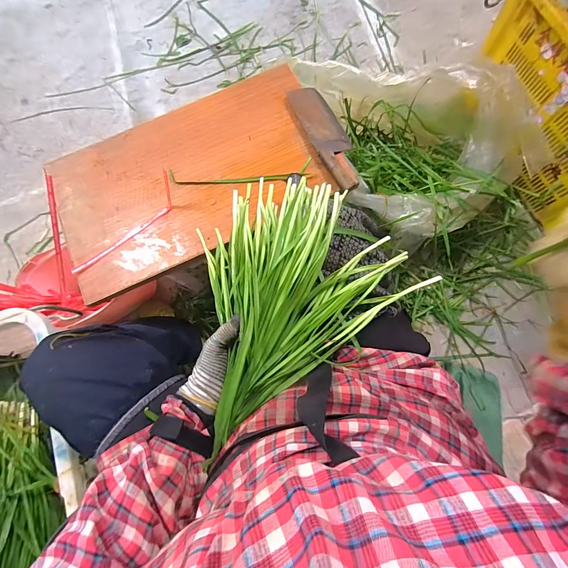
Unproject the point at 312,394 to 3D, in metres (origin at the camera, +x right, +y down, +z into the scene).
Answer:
(0.029, 0.112, 0.297)

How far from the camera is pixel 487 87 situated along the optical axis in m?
0.696

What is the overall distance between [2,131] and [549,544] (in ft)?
5.437

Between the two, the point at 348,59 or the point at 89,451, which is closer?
the point at 89,451

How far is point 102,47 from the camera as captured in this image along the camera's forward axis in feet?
3.859

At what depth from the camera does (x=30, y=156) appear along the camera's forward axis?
3.454ft

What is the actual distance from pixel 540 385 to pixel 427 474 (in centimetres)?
13.6

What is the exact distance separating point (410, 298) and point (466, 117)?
0.589 meters

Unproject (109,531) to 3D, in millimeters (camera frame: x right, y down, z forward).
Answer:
(-158, 224, 266)

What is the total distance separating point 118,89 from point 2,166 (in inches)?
19.53

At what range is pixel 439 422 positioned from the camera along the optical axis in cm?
32.4

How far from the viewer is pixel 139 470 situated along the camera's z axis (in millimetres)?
299

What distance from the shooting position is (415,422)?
1.041ft

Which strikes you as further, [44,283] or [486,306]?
[486,306]

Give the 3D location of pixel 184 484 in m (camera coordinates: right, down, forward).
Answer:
(-0.105, 0.210, 0.308)

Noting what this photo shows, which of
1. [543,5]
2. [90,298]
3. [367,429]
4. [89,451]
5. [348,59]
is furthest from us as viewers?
[348,59]

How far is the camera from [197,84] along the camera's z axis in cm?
109.6

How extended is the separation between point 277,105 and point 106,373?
642mm

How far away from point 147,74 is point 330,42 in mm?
718

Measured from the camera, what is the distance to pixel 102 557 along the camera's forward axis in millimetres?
249

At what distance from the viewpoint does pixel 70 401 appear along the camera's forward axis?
1.267ft

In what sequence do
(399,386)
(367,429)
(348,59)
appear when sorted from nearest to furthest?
(367,429) → (399,386) → (348,59)

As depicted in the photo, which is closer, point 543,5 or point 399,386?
point 399,386
